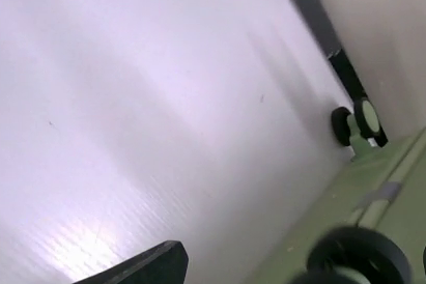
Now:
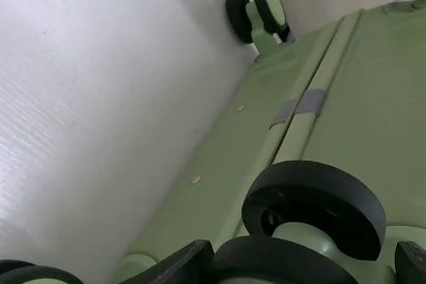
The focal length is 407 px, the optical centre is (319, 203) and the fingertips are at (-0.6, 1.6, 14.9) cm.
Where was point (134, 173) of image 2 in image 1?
[245, 238]
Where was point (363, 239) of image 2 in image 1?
out of view
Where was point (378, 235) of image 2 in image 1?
[404, 282]
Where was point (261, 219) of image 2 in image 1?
[321, 263]
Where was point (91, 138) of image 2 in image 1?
[218, 207]
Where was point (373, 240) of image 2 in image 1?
out of view
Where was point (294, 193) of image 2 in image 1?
[348, 245]
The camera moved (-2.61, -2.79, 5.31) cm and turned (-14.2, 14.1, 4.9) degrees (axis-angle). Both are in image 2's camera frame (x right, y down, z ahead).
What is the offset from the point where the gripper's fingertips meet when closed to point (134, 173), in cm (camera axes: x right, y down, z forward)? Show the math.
In image 1: (245, 238)
Lens distortion: small
Corrected for the turn = (245, 238) rotated by (14.2, -14.1, -4.9) degrees = (132, 146)
Shift in y = 146 - 173 = -27 px
Pixels from centre = 146 - 203 = -57 px
Depth = (focal length * move down - pixels from centre * move ahead) / shift = (407 * (-2.79) - (-57) * 5.31) / (-27) = (-1135.53 - (-302.67)) / (-27) = -832.86 / (-27) = 30.8 cm
Right of the camera = (x - centre x) * depth / focal length = (134 - 319) * 30.8 / 407 = -14.0 cm
Down from the camera = (y - centre y) * depth / focal length = (173 - 203) * 30.8 / 407 = -2.3 cm
From the fingertips = (right, down, depth) - fingertips = (-14.0, -2.3, 30.8) - (-0.6, 1.6, 14.9) = (-13.4, -3.9, 15.9) cm
Between the fingers? no
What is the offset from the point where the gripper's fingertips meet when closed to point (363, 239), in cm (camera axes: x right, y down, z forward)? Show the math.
In image 1: out of view, so can't triangulate
Depth by eye: about 14.0 cm
Right of the camera = (x - centre x) * depth / focal length = (363 - 319) * 14.0 / 407 = 1.5 cm
Down from the camera = (y - centre y) * depth / focal length = (239 - 203) * 14.0 / 407 = 1.2 cm
From the fingertips = (right, down, depth) - fingertips = (1.5, 1.2, 14.0) - (-0.6, 1.6, 14.9) = (2.1, -0.4, -0.9) cm
Between the fingers? maybe
